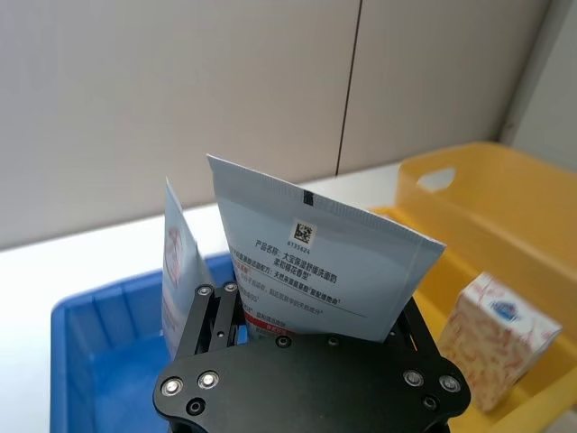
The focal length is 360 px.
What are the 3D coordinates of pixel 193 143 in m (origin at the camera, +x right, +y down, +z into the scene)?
(-0.117, -0.091, 0.438)

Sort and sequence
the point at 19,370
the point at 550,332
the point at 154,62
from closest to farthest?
1. the point at 550,332
2. the point at 19,370
3. the point at 154,62

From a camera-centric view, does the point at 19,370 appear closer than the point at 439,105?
Yes

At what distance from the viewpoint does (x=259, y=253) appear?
126 mm

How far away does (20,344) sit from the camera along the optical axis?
1.005ft

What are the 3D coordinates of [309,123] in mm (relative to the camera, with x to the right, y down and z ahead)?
(32, -138, 520)

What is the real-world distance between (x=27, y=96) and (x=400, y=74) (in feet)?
1.631

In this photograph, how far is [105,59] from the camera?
0.336 metres

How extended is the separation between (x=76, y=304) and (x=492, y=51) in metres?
0.768

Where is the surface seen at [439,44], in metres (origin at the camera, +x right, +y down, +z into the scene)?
(0.252, -0.287, 0.584)

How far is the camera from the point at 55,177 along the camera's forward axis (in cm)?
37.5

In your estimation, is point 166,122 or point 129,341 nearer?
point 129,341

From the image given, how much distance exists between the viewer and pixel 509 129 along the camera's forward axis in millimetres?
797

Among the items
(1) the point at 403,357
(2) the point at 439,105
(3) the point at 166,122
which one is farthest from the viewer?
(2) the point at 439,105

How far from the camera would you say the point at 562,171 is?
41.2cm

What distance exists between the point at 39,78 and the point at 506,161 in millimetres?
530

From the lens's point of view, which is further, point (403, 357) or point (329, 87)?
point (329, 87)

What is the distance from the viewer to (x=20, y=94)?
1.042ft

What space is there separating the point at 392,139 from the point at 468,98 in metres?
0.195

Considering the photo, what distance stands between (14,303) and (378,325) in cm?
36.4

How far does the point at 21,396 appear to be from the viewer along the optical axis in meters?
0.276

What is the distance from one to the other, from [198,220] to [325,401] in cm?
39.5

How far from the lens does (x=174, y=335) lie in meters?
0.246
